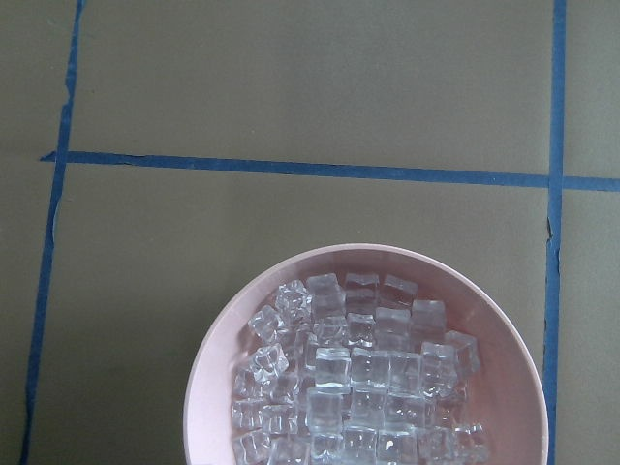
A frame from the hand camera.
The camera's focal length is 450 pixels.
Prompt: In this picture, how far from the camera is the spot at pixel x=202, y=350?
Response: 25.9 cm

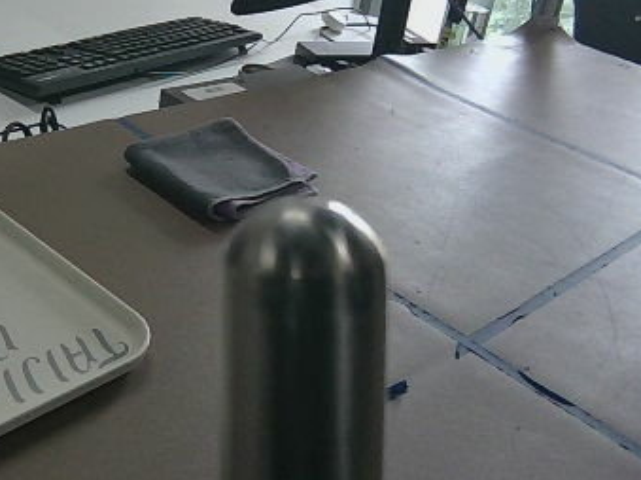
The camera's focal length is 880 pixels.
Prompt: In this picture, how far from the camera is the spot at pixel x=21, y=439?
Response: 44.2 cm

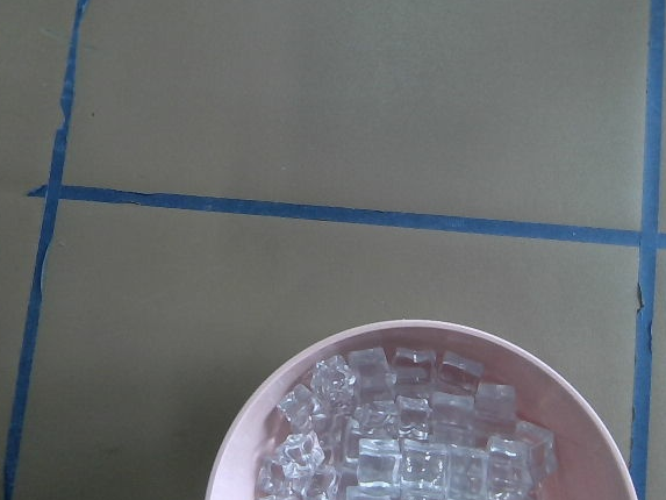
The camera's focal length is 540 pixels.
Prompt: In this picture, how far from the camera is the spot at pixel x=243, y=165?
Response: 37.2 cm

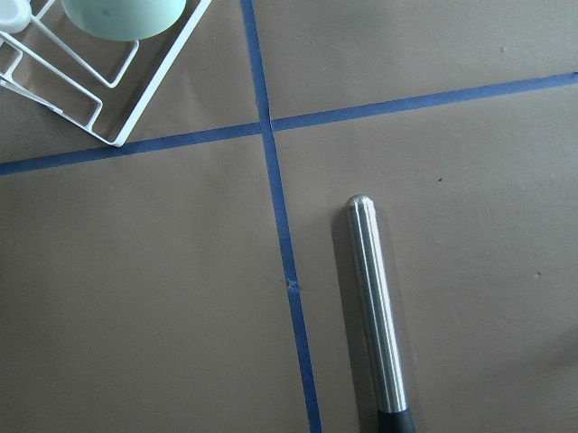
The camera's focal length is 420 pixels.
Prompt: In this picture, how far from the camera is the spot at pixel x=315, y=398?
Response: 35.0 cm

